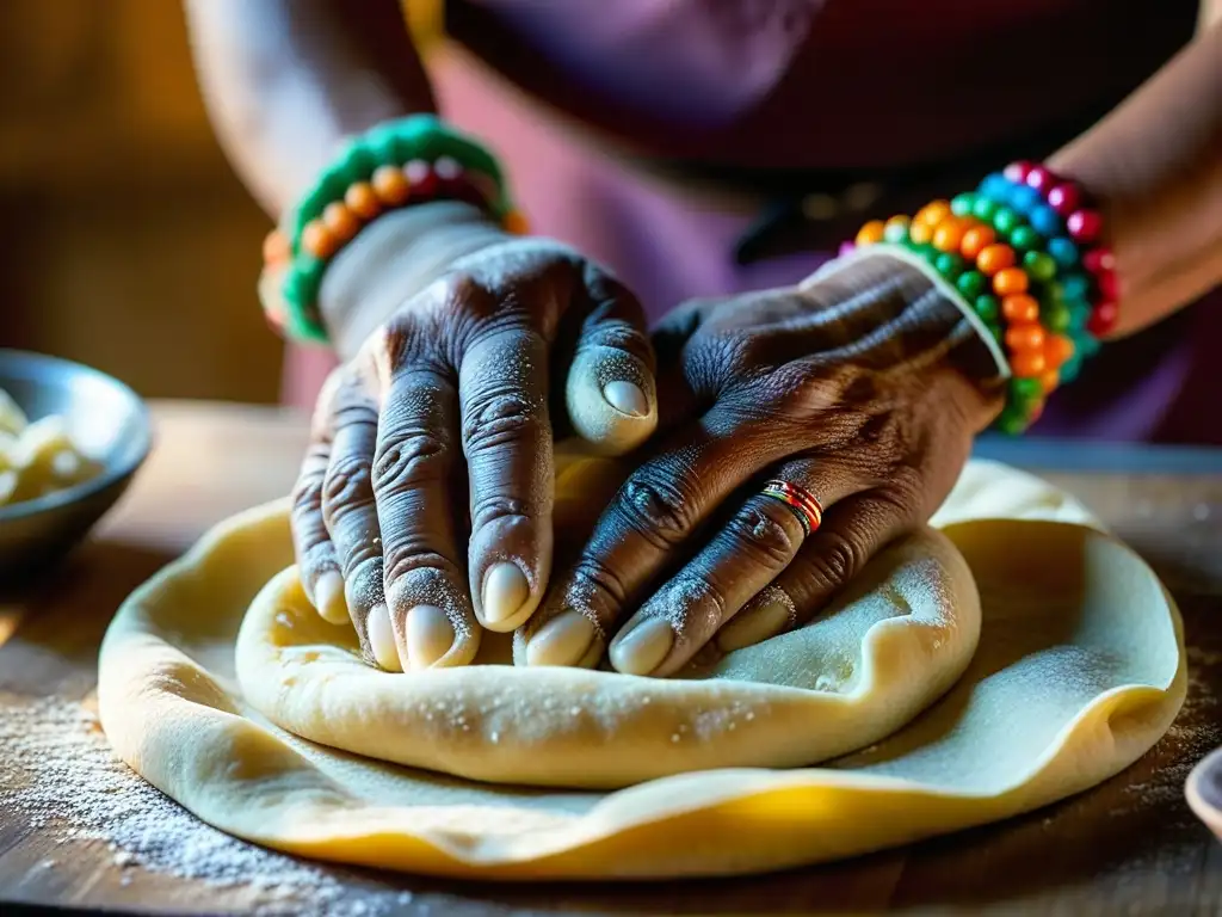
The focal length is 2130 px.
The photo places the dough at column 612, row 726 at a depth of 25 inches.
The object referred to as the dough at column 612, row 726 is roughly 13 inches long.
